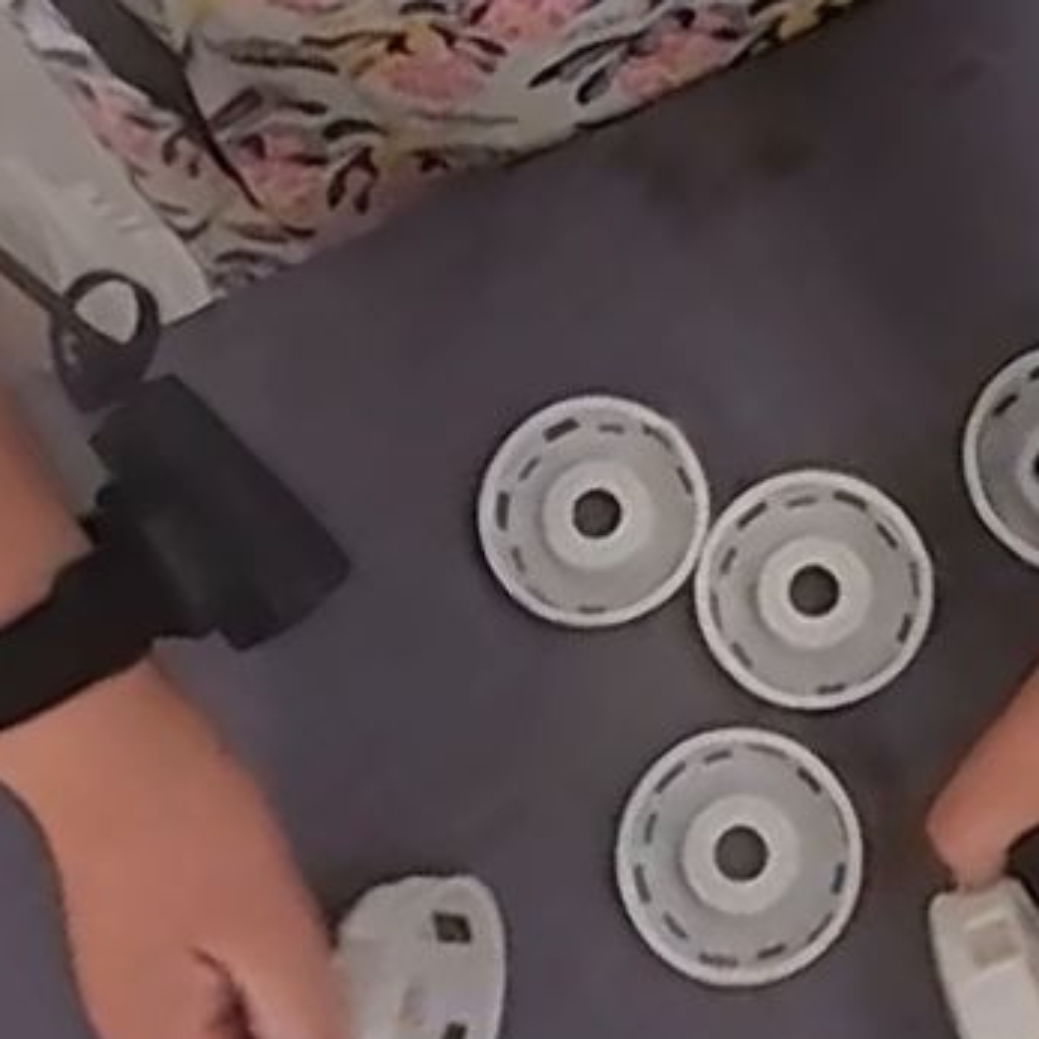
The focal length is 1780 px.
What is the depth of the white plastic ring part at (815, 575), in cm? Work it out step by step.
Endpoints: (810, 468), (810, 713)
Physical size: about 7.3 cm
Size in the image = 713 - 468 = 245 px
Distance from the camera = focal length * physical size / size in the image = 1780 * 7.3 / 245 = 53.0 cm
